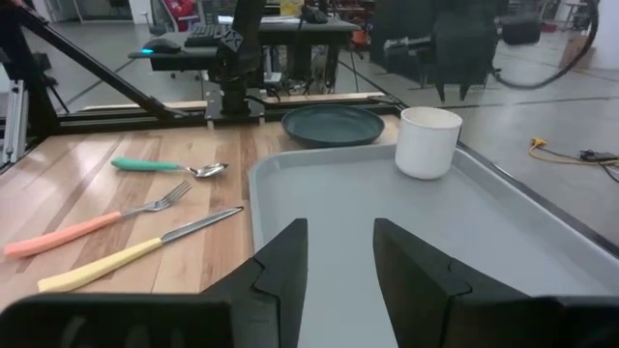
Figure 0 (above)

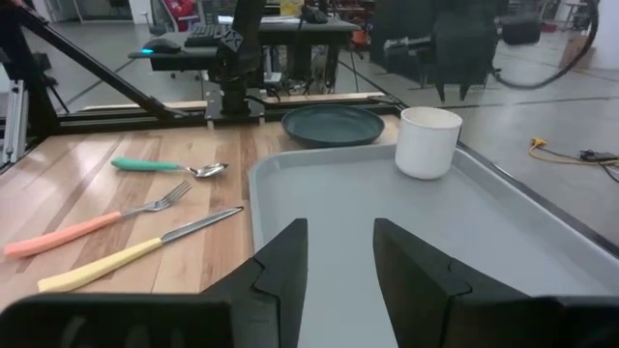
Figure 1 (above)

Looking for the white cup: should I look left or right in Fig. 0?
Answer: right
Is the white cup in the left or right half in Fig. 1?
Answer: right
